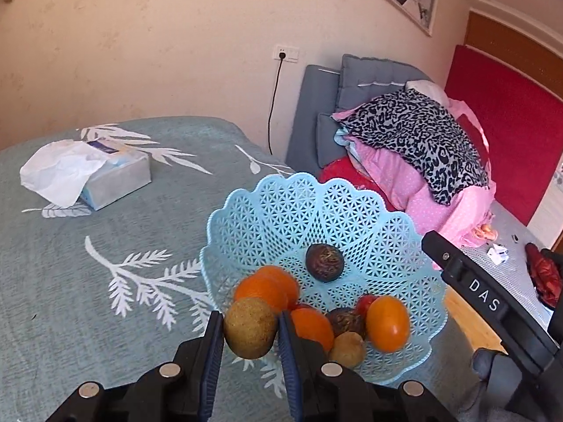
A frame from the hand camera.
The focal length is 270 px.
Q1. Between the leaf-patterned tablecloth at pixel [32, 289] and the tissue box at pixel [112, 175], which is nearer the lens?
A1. the leaf-patterned tablecloth

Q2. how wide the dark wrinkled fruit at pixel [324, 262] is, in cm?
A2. 3.8 centimetres

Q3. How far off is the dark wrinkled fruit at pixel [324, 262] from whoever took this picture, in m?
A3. 0.245 metres

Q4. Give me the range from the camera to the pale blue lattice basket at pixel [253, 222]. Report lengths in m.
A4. 0.268 metres

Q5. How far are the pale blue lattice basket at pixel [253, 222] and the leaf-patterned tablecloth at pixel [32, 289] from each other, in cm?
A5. 23.2 centimetres

